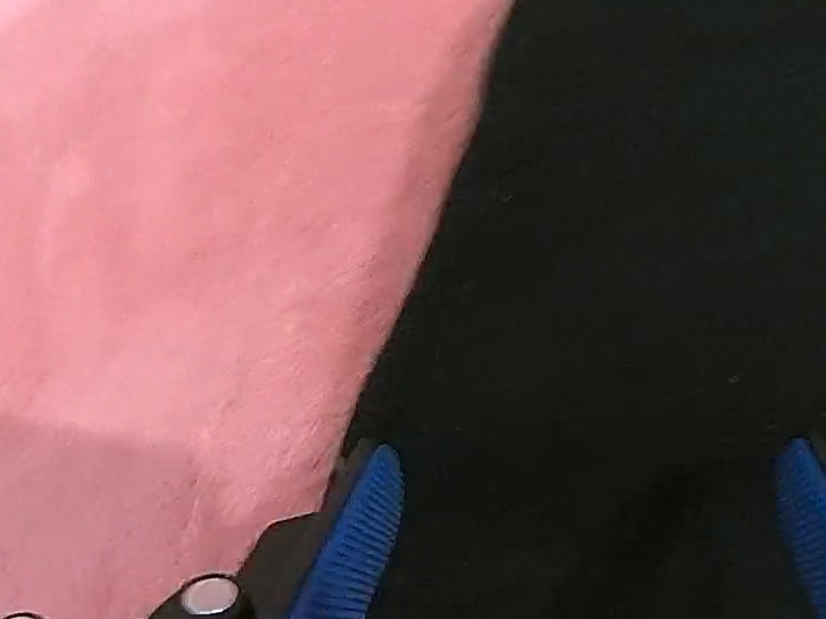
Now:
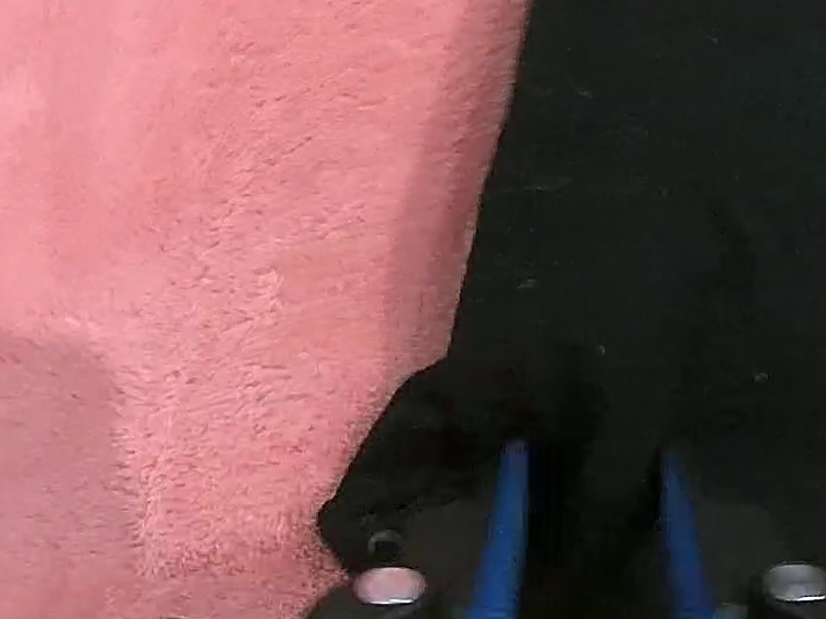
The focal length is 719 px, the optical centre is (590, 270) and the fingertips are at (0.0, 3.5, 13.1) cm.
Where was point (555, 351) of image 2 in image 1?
[522, 371]
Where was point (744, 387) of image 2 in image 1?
[718, 394]
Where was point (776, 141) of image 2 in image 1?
[747, 156]
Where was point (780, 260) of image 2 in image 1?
[757, 267]
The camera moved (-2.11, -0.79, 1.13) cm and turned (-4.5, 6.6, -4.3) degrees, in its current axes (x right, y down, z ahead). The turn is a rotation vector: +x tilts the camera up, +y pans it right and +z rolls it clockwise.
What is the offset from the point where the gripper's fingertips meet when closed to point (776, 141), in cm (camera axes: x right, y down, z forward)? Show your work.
Same point in image 1: (747, 156)
Lens distortion: small
Without the rotation = (747, 156) rotated by (4.5, -6.6, 4.3) degrees = (674, 109)
Disparity in x = 674 - 776 = -102 px
Pixels from centre = 674 - 590 = 84 px
Depth = (focal length · move right - pixels from centre · move ahead) / disparity = (719 · (-2.11) - 84 · 1.13) / (-102) = (-1517.09 - 94.92) / (-102) = -1612.01 / (-102) = 15.8 cm
Right of the camera = (x - centre x) · depth / focal length = (776 - 590) · 15.8 / 719 = 4.1 cm
Down from the camera = (y - centre y) · depth / focal length = (141 - 270) · 15.8 / 719 = -2.8 cm
From the fingertips = (right, down, depth) - fingertips = (4.1, -2.8, 15.8) - (0.0, 3.5, 13.1) = (4.1, -6.3, 2.7) cm
Between the fingers? no
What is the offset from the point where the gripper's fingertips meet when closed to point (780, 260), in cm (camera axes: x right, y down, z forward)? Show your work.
Same point in image 1: (757, 267)
Lens distortion: small
Without the rotation = (757, 267) rotated by (4.5, -6.6, 4.3) degrees = (674, 220)
Disparity in x = 674 - 780 = -106 px
Pixels from centre = 674 - 590 = 84 px
Depth = (focal length · move right - pixels from centre · move ahead) / disparity = (719 · (-2.11) - 84 · 1.13) / (-106) = (-1517.09 - 94.92) / (-106) = -1612.01 / (-106) = 15.2 cm
Right of the camera = (x - centre x) · depth / focal length = (780 - 590) · 15.2 / 719 = 4.0 cm
Down from the camera = (y - centre y) · depth / focal length = (260 - 270) · 15.2 / 719 = -0.2 cm
From the fingertips = (right, down, depth) - fingertips = (4.0, -0.2, 15.2) - (0.0, 3.5, 13.1) = (4.0, -3.7, 2.1) cm
Between the fingers? no
